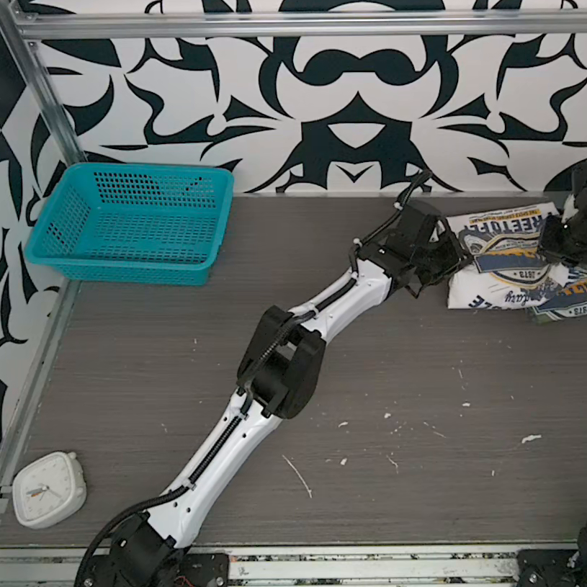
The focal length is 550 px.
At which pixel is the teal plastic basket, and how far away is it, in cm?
(137, 223), 118.4 cm
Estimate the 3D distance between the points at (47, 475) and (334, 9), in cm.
87.9
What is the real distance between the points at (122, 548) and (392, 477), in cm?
39.9
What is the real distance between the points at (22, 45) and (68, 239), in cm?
37.1
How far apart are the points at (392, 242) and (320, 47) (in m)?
0.400
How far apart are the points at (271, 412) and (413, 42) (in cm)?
70.3
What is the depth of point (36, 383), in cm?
99.8
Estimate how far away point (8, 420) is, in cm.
95.3
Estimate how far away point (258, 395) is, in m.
0.713
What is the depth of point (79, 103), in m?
1.093
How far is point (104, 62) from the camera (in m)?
1.034
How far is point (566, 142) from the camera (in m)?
1.182
